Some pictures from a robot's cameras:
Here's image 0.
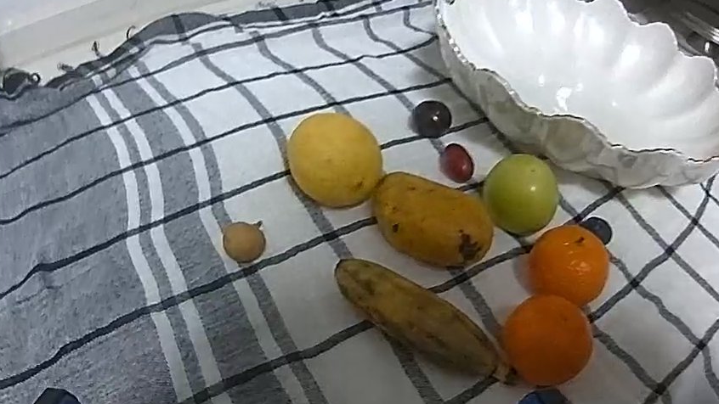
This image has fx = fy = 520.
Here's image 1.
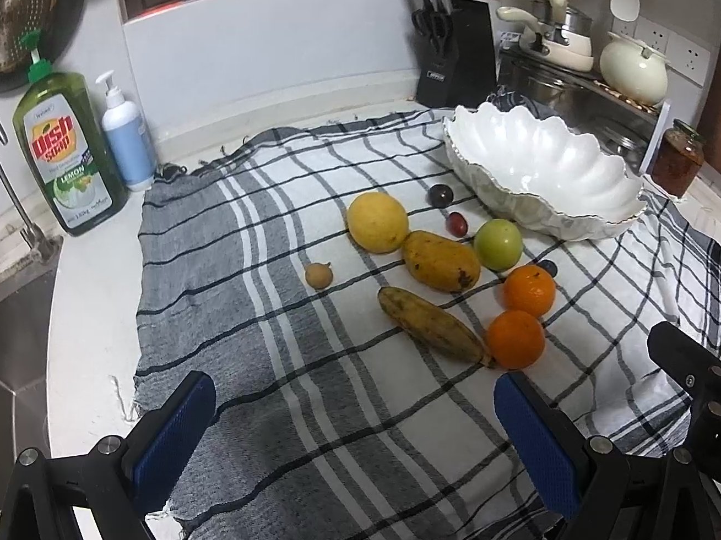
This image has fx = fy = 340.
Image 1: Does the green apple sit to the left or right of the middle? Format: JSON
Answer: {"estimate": "right"}
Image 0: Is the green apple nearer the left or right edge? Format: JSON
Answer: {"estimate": "right"}
